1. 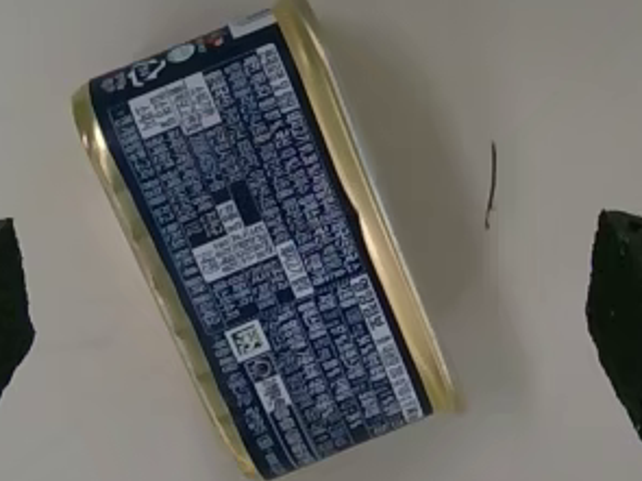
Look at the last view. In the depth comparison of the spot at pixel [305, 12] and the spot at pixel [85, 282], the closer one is the spot at pixel [305, 12].
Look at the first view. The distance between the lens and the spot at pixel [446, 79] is 0.225 metres.
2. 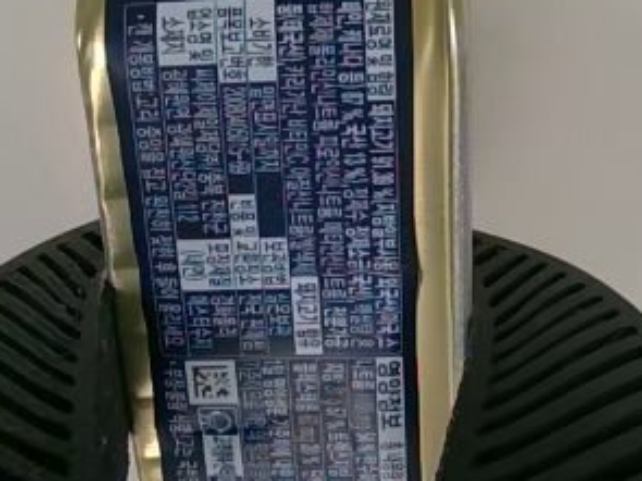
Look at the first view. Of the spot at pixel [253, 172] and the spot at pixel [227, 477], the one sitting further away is the spot at pixel [227, 477].
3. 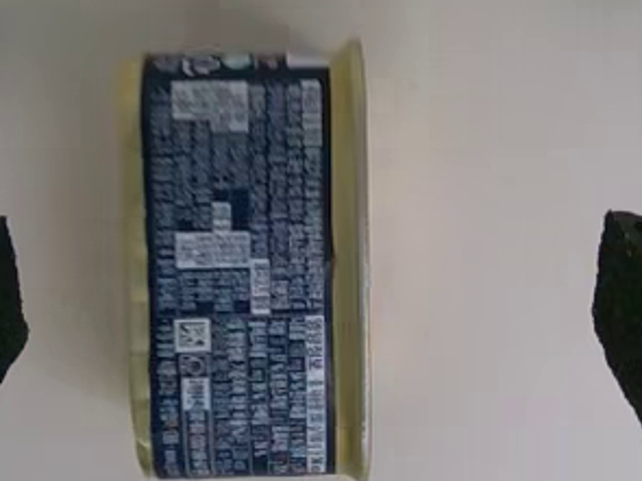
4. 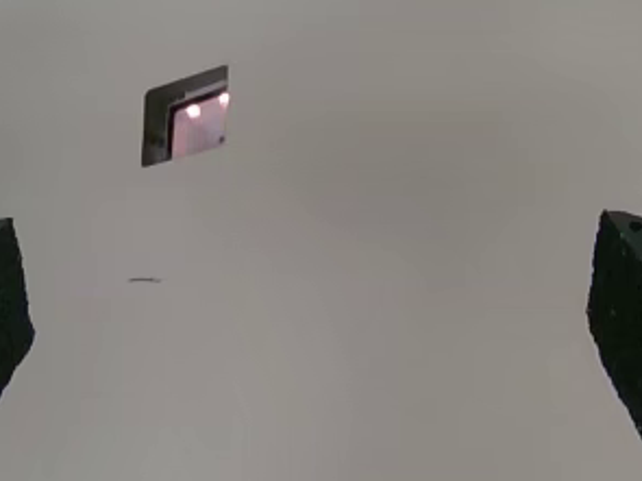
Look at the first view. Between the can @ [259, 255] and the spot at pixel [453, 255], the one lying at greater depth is the spot at pixel [453, 255].
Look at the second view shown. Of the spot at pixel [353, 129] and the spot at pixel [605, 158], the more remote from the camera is the spot at pixel [605, 158].
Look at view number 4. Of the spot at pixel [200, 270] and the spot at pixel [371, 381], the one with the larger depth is the spot at pixel [200, 270].
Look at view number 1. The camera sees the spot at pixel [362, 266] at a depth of 0.171 metres.
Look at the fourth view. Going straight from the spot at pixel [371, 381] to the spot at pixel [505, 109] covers 0.143 metres.
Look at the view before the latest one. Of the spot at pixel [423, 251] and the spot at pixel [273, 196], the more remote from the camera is the spot at pixel [423, 251].
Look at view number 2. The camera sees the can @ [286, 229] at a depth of 0.104 metres.
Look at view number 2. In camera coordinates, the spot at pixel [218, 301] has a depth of 0.107 metres.
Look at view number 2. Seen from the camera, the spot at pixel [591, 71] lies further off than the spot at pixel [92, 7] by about 0.113 metres.
